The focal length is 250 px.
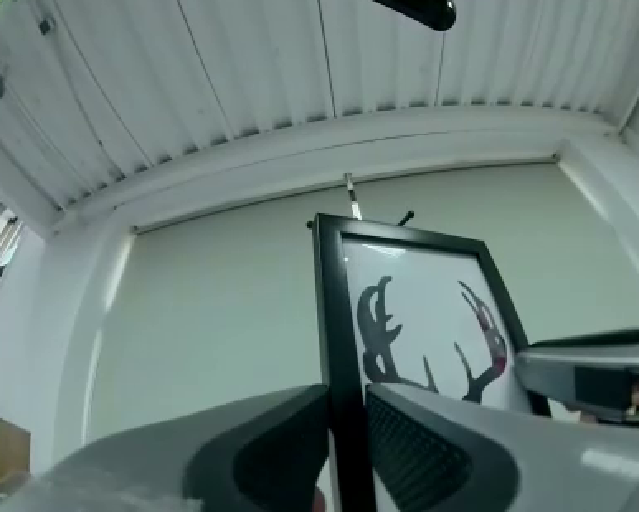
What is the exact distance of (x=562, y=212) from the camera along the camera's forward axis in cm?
118.0

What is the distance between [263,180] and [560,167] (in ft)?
7.449

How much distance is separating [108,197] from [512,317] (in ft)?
8.280

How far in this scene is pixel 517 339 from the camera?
13.5 centimetres

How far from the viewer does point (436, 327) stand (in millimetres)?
133

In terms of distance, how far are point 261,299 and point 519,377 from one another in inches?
48.03

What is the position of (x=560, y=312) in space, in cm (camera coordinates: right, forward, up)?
(116.5, 88.6, -27.9)

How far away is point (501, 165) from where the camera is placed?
147.1 centimetres

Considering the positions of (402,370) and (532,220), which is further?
(532,220)

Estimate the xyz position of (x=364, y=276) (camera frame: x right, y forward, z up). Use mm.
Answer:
(25, 139, -12)

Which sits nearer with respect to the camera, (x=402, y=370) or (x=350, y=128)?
(x=402, y=370)

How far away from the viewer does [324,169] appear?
157.3 cm

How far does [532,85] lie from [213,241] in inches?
101.68

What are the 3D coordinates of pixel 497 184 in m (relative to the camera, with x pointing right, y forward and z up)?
(1.182, 1.396, 0.487)

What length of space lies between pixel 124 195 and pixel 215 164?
0.871 m

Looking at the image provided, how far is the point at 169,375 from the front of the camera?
3.620 feet

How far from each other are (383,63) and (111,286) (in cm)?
234.4

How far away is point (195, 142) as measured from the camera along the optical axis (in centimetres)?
162.6

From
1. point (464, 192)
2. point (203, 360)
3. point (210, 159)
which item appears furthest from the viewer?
point (210, 159)

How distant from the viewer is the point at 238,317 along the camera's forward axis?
122.0 centimetres

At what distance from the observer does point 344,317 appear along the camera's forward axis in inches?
4.99

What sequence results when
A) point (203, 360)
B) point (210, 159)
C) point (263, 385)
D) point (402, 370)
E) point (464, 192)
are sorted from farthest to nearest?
point (210, 159) > point (464, 192) > point (203, 360) > point (263, 385) > point (402, 370)

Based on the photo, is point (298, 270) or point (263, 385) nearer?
point (263, 385)
